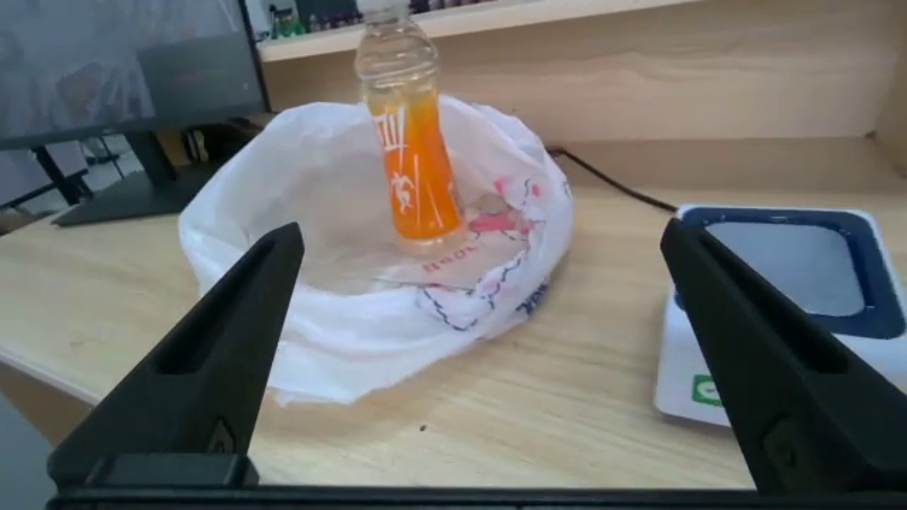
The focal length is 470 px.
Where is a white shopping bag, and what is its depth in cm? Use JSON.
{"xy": [326, 333], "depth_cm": 30.2}
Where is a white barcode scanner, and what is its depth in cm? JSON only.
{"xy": [808, 267], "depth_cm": 23.2}
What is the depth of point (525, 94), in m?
0.585
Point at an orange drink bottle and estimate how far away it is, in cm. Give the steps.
Pixel: (411, 156)
Edges: (374, 125), (438, 115)
Apparent size = sqrt((438 - 374)**2 + (125 - 115)**2) = 65 px
True size ~ 5.3 cm
Depth = focal length * true size / apparent size = 470 * 5.3 / 65 = 38.3 cm
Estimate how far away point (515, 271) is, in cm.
30.6
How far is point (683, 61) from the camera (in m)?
0.496
